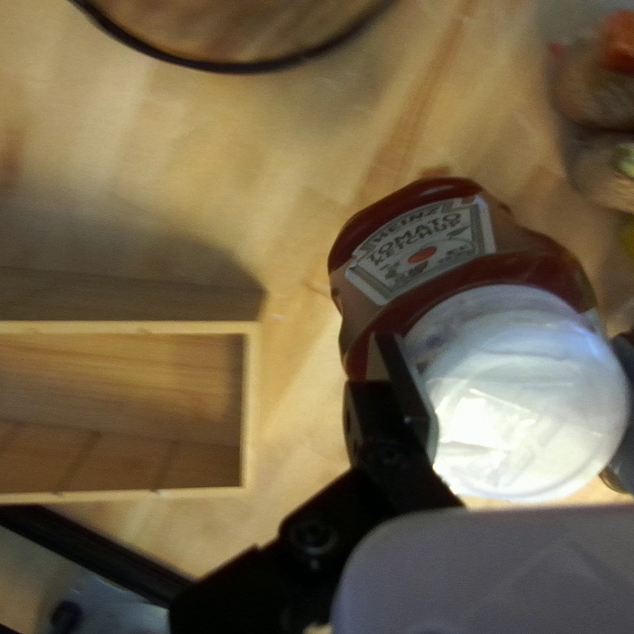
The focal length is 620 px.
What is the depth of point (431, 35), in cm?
34.2
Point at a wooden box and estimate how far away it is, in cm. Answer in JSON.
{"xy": [16, 386], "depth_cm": 46.0}
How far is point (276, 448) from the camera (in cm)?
46.3
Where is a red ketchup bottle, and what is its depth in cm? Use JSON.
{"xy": [451, 278], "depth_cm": 16.7}
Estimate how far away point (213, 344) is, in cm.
42.5
